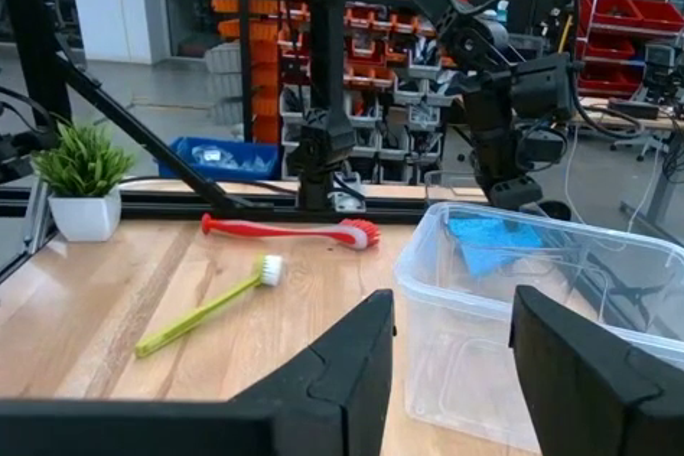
Q1. How would the gripper need to translate, in its own coordinates, for its tips to touch the empty bin near (469, 361)? Roughly is fine. Answer in a sentence.
A1. The arm brings its fingertips to the empty bin near (469, 361) by translating the gripper 41 mm to the right, 176 mm down and 214 mm forward.

